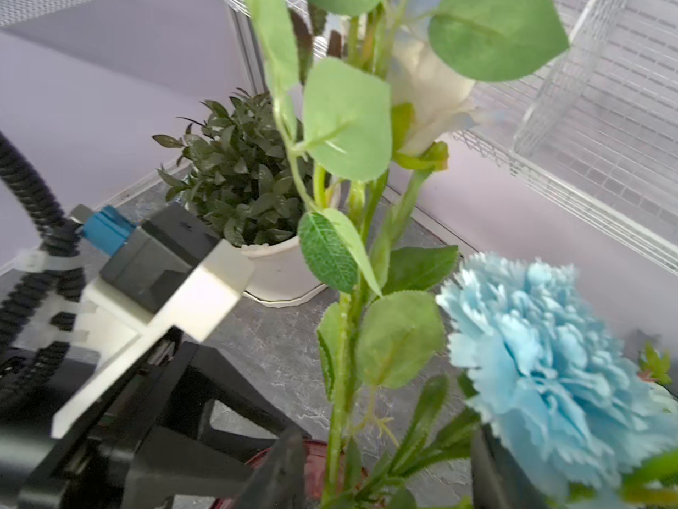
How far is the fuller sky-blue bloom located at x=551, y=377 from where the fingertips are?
Close to 4.5 cm.
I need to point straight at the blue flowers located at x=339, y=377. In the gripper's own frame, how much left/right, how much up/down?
The alignment correction needed for the blue flowers located at x=339, y=377 in the tool frame is 2.0 cm left and 3.4 cm down.
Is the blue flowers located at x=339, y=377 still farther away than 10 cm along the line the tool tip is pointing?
no
